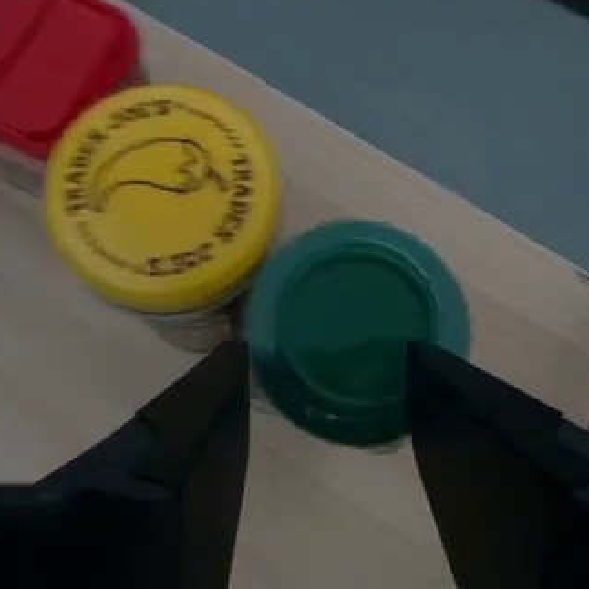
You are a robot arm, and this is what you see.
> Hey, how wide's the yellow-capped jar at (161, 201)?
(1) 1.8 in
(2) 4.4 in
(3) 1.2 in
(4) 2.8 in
1
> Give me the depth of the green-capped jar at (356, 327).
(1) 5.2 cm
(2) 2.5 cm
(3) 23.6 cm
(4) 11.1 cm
4
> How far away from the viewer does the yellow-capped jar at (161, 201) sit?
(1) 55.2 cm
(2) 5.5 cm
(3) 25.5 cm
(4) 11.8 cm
4
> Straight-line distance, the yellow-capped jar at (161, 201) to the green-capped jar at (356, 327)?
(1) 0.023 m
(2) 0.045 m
2
